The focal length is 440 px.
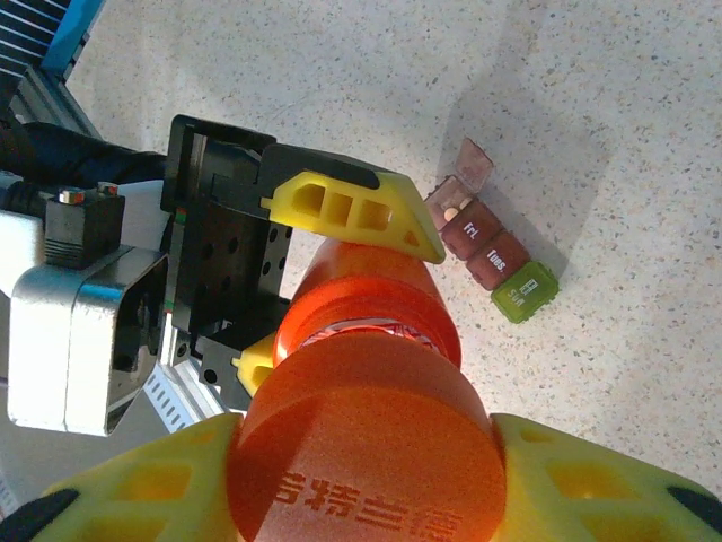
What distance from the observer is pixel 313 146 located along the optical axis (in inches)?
15.78

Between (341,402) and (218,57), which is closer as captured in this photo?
(341,402)

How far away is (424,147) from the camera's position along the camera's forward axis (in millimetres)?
356

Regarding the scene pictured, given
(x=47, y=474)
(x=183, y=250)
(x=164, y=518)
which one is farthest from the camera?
(x=47, y=474)

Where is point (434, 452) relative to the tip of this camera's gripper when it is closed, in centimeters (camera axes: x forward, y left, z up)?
(-2.0, -1.1, 0.5)

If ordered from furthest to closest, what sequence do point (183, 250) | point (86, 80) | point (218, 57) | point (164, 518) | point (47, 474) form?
point (86, 80) > point (47, 474) > point (218, 57) > point (183, 250) > point (164, 518)

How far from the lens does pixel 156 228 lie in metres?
0.159

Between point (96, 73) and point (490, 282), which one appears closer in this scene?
point (490, 282)

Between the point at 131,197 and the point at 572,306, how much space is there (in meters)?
0.285

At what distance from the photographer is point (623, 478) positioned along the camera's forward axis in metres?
0.066

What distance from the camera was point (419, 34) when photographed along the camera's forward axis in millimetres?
356

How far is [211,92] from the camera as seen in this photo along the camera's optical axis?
45.2cm

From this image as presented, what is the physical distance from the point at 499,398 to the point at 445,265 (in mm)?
109

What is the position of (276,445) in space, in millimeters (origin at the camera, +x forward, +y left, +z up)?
(72, 14, -28)

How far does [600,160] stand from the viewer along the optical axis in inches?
11.90

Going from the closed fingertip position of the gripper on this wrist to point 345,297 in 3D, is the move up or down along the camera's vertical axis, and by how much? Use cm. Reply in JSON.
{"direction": "up", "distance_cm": 2.9}

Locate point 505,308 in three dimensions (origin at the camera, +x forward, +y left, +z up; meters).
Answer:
(0.309, -0.100, -0.023)

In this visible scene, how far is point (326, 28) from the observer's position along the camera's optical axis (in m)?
0.392

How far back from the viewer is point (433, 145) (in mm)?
353

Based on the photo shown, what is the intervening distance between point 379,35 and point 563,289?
0.255 m

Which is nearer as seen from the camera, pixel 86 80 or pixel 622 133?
pixel 622 133

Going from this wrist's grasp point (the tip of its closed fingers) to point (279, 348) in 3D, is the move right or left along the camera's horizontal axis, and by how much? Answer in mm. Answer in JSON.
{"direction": "left", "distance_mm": 25}

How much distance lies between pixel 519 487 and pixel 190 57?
0.519 m

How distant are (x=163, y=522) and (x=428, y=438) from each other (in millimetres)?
40

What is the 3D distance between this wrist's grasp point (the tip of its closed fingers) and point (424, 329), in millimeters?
32

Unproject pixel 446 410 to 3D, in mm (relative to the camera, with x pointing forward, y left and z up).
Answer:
(71, -13, -22)

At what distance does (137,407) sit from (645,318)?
524 mm
